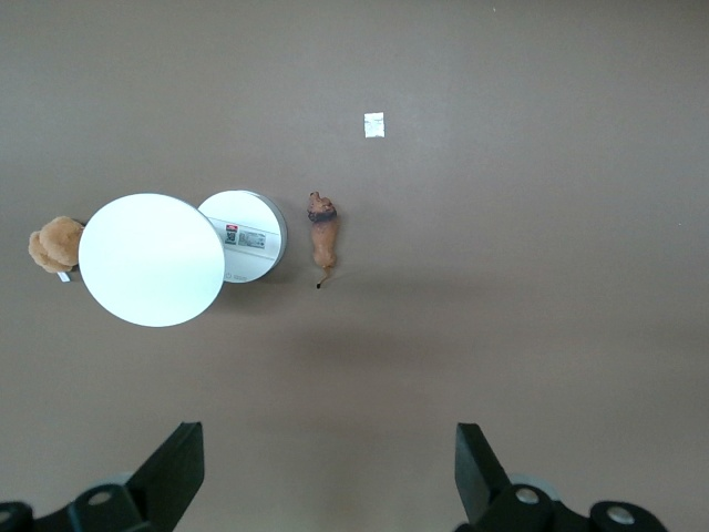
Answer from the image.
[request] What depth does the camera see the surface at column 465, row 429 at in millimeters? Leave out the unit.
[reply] 142
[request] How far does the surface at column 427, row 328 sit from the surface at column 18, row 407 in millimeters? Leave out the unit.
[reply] 623
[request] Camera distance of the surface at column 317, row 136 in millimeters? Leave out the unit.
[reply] 548
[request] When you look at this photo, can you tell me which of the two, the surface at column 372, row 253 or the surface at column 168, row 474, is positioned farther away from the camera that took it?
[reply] surface at column 372, row 253
